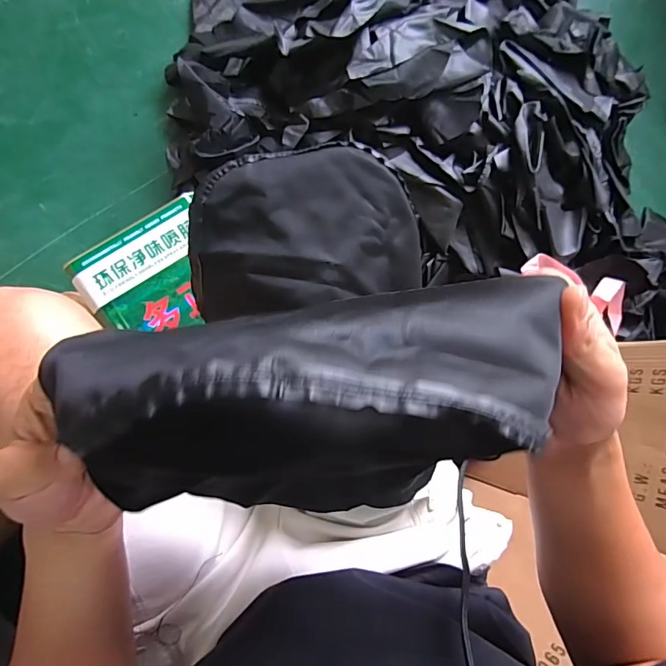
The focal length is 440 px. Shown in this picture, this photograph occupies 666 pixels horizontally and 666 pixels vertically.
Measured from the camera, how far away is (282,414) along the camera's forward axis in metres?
0.147

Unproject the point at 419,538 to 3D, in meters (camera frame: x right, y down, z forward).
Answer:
(0.087, 0.206, 0.442)

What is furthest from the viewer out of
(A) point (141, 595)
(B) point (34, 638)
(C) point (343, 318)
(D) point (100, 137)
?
(D) point (100, 137)

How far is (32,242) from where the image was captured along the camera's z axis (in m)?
0.873

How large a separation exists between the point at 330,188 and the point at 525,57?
0.698 meters

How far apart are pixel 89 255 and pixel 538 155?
0.756 meters

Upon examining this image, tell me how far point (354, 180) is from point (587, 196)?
0.637 metres

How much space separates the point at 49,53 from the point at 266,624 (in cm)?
107.0

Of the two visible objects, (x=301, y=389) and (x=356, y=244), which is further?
(x=356, y=244)

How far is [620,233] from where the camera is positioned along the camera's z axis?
0.881 m

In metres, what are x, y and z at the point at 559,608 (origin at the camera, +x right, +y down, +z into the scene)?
(0.183, 0.223, 0.355)

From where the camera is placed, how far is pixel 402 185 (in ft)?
1.261

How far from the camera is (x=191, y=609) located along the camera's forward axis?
1.328 feet

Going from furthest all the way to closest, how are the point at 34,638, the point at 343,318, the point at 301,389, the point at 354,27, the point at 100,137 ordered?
the point at 100,137, the point at 354,27, the point at 34,638, the point at 343,318, the point at 301,389

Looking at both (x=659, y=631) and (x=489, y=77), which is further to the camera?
(x=489, y=77)

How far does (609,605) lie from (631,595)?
0.018 m

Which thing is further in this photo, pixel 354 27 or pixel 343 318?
pixel 354 27

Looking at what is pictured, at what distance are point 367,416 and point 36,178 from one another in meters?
0.997

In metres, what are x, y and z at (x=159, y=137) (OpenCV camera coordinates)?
(-0.354, -0.399, 0.895)

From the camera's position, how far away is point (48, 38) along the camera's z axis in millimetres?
875

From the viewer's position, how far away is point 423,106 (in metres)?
0.815

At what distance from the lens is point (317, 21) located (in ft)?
2.650

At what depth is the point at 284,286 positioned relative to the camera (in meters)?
0.376
